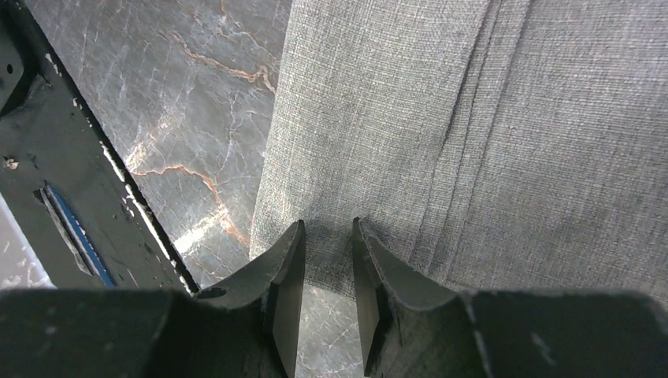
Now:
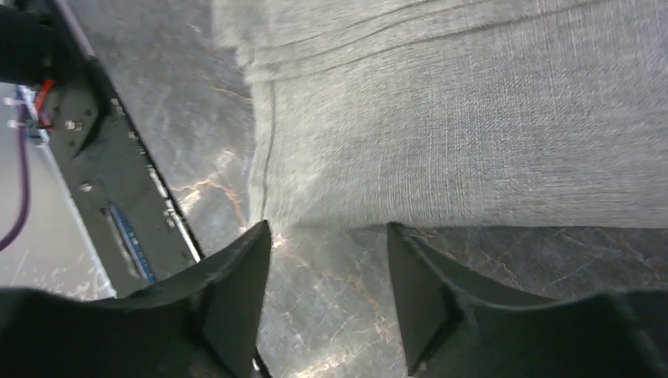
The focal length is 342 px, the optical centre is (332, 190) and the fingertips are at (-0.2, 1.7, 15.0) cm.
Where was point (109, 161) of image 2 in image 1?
[44, 133]
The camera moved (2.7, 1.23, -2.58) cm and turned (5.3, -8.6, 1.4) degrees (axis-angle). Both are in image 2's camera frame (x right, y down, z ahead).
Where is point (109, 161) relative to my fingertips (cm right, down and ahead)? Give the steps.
In image 1: (44, 133)
Lens distortion: small, but the shift is too small to rely on once the turn is undone
Estimated depth ≈ 28.4 cm
Right of the camera ≈ -18.7 cm
Down from the camera ≈ -2.4 cm
From the fingertips = (right, down, depth) - fingertips = (-18.7, -2.4, 28.4) - (-0.2, 1.7, 15.0) = (-18.5, -4.1, 13.4) cm
Between the fingers? no
